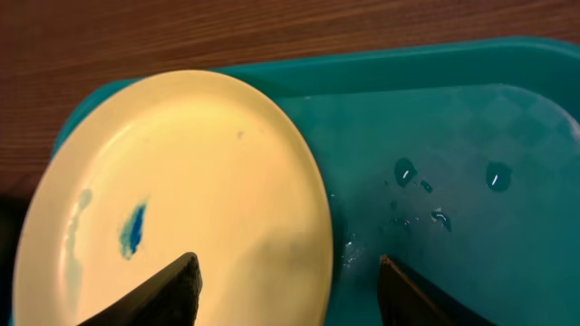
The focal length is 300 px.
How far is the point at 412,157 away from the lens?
5.40 inches

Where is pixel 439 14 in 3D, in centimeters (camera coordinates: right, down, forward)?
(7.8, -7.6, 15.0)

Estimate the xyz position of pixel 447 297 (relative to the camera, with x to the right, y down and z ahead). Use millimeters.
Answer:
(35, 30, 65)

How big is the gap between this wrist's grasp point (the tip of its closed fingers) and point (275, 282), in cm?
5.2

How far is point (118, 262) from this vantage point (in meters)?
0.172

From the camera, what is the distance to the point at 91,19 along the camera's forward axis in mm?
242

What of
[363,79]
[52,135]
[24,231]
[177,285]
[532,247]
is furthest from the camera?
[52,135]

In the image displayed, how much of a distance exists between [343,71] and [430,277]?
10.2cm

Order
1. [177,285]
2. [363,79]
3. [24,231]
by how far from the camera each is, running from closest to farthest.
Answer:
[177,285], [363,79], [24,231]

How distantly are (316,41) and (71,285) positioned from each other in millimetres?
207

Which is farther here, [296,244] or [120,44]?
[120,44]

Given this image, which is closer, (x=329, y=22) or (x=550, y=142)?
(x=550, y=142)

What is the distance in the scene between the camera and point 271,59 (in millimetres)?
177

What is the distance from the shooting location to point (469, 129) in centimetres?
13.2

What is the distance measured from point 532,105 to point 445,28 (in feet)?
0.180

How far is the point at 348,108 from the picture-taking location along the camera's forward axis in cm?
15.3

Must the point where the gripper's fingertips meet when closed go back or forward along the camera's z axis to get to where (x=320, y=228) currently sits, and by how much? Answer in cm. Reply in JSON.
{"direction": "forward", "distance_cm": 4.1}

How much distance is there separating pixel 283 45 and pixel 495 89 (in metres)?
0.112

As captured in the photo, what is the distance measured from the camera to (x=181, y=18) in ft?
0.685

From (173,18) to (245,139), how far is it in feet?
0.388

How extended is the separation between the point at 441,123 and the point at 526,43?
0.141 feet

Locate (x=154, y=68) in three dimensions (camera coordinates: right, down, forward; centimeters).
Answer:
(-9.3, -6.6, 20.5)

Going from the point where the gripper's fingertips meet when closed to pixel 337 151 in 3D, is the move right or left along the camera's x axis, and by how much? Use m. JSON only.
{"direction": "right", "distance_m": 0.026}

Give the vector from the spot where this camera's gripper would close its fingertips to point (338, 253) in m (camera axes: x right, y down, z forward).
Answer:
(0.024, 0.008, 0.043)

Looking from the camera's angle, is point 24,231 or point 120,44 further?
point 120,44

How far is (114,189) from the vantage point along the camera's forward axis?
7.30 inches

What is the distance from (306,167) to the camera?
142 millimetres
